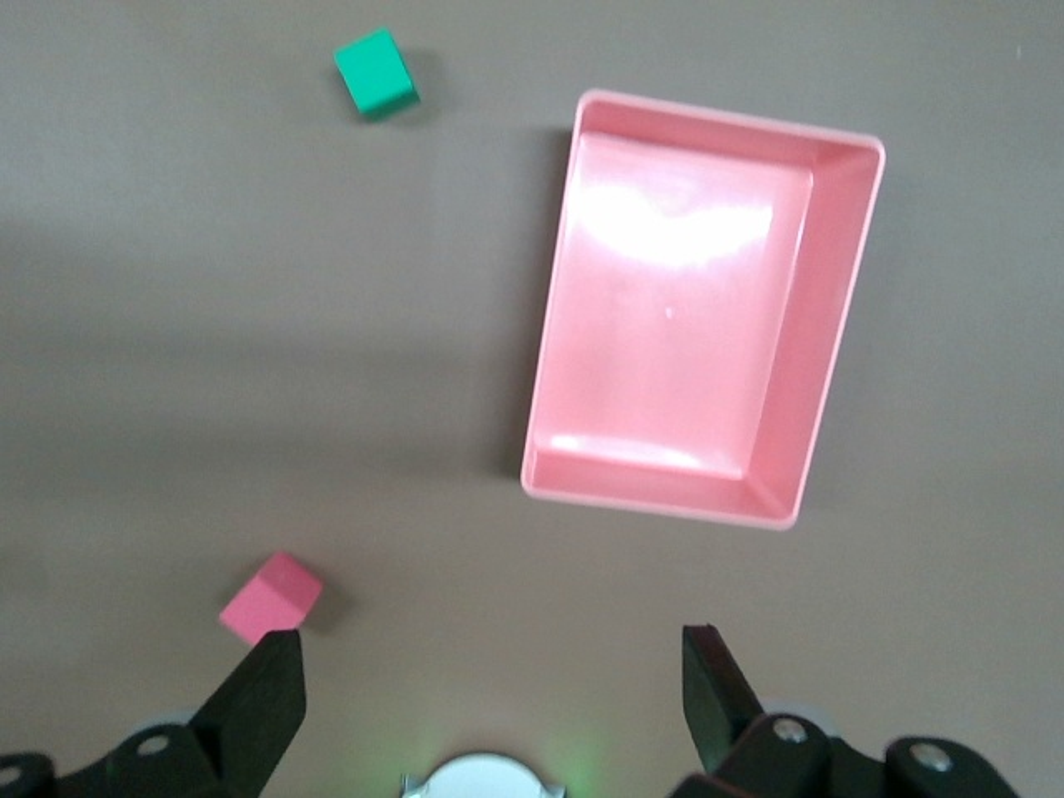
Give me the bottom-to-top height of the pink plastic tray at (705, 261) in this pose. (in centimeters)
8.5 centimetres

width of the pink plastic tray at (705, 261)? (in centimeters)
25.3 centimetres

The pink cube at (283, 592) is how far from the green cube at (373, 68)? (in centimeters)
47.8 centimetres

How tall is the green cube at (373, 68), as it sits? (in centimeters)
4.8 centimetres

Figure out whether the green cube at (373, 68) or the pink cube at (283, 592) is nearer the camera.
The green cube

